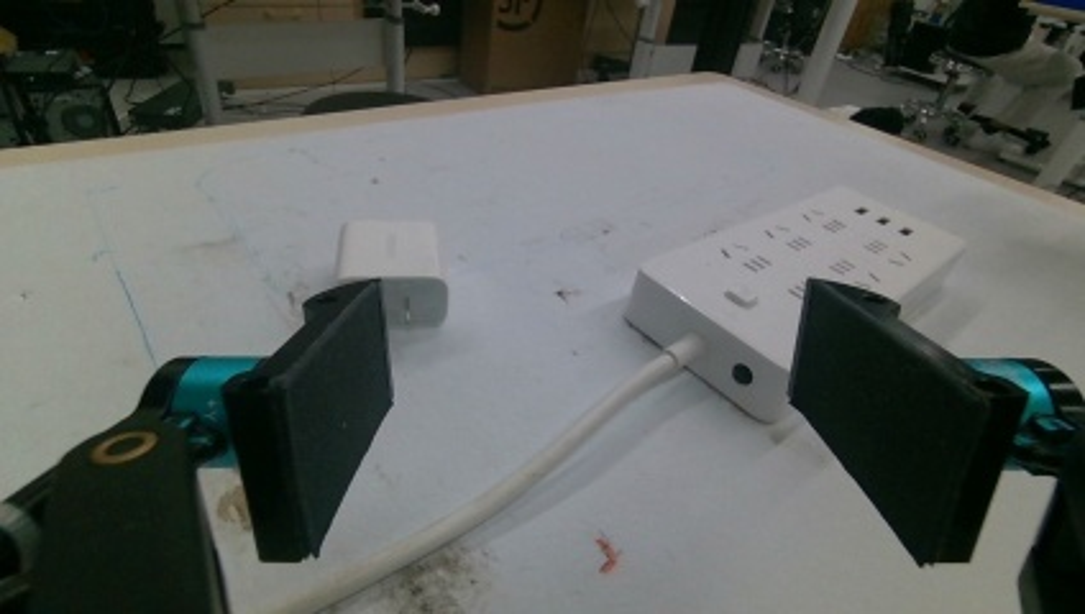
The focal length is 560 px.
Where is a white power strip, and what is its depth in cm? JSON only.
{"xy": [717, 290], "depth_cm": 24.6}
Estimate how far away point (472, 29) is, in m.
2.83
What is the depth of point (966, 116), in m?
3.43
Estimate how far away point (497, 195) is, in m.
0.36
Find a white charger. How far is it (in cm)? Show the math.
Location: (390, 251)
Opposite edges: (336, 273), (441, 273)
Span in pixels = 441 - 336 = 105 px
True span ≈ 4.2 cm
Distance from the camera = focal length · true span / span in pixels = 560 · 4.2 / 105 = 22.4 cm
